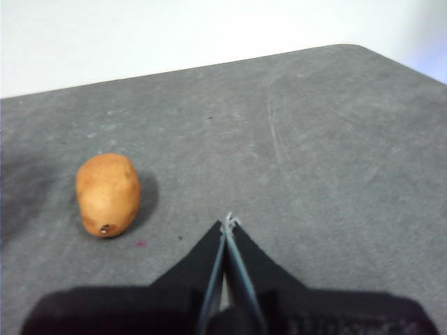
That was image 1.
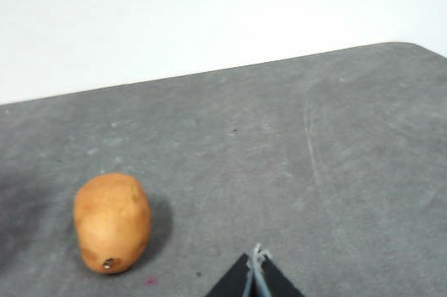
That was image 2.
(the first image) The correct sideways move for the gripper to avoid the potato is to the right.
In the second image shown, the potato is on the left.
